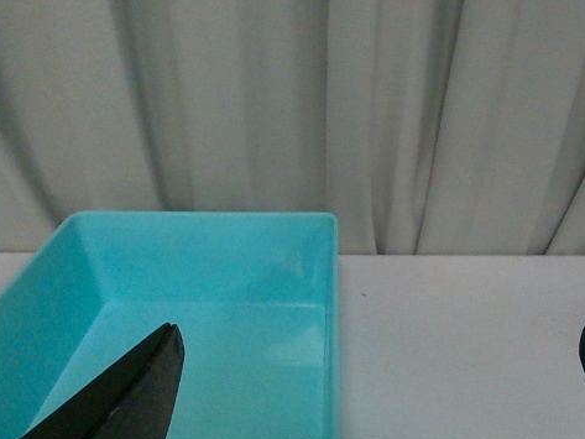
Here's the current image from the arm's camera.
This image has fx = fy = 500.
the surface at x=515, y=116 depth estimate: 45 centimeters.
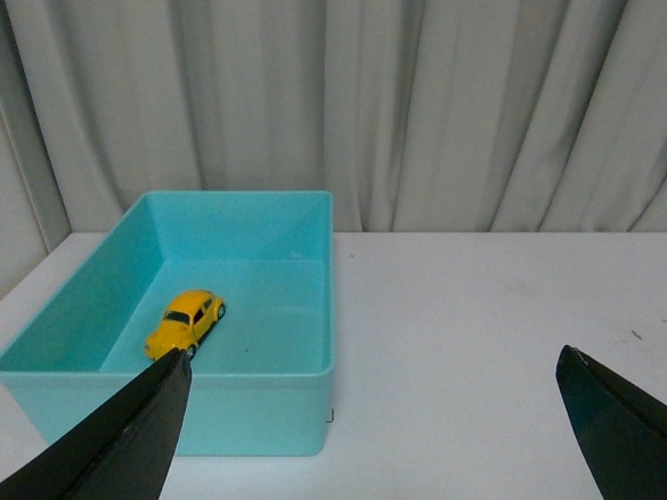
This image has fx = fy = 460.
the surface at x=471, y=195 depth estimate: 64 centimeters.
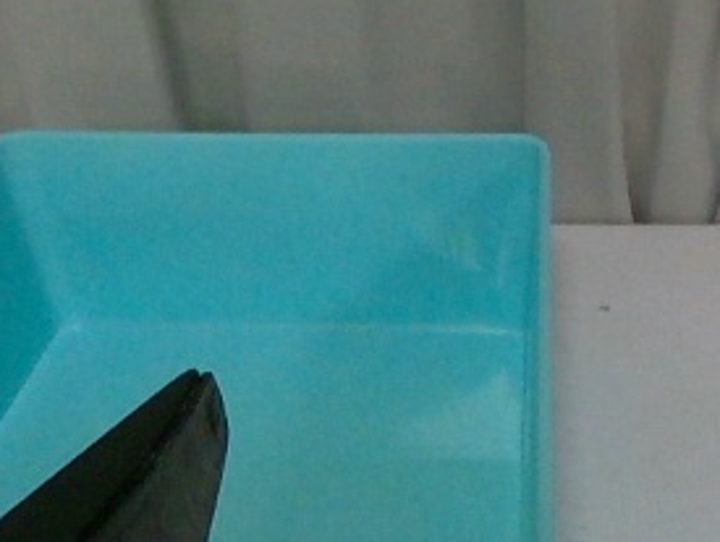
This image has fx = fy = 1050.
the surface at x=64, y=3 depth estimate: 50 centimeters.
